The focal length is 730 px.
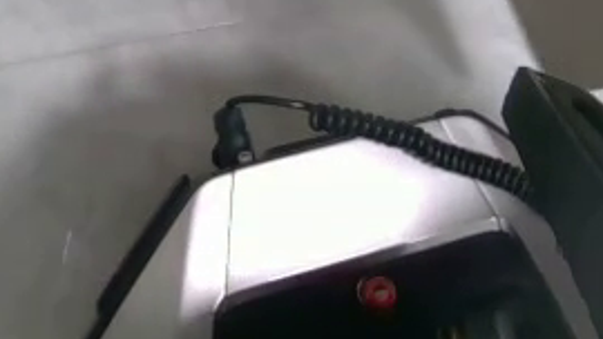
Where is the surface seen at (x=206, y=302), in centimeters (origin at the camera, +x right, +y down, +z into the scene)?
(-6.9, 9.4, 51.0)

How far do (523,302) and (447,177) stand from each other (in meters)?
0.110

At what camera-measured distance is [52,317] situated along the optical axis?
71.6cm

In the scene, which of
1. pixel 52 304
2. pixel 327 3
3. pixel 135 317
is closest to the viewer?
pixel 135 317

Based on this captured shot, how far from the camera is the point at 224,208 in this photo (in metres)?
0.528

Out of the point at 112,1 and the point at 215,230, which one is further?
the point at 112,1

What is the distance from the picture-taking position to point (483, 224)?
1.939 feet

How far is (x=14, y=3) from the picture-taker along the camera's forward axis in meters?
0.712

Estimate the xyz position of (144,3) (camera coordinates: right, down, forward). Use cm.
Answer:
(-17.1, -17.8, 75.9)

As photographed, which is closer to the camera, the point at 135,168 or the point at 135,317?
the point at 135,317

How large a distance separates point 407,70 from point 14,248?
0.480 meters

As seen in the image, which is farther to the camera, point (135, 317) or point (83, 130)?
point (83, 130)

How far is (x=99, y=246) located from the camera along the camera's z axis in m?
0.735

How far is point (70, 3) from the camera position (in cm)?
73.2

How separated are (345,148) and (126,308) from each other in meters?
0.200

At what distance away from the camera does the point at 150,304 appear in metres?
0.497

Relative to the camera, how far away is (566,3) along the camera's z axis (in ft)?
2.209

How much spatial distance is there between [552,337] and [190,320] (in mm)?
269

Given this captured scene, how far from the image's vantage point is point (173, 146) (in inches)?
30.08

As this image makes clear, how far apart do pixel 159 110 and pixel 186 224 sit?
27.4cm

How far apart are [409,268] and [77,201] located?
1.154ft

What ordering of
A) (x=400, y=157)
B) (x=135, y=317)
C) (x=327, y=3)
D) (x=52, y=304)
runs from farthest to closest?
(x=327, y=3), (x=52, y=304), (x=400, y=157), (x=135, y=317)

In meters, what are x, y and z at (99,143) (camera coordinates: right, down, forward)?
(-0.213, -0.025, 0.738)
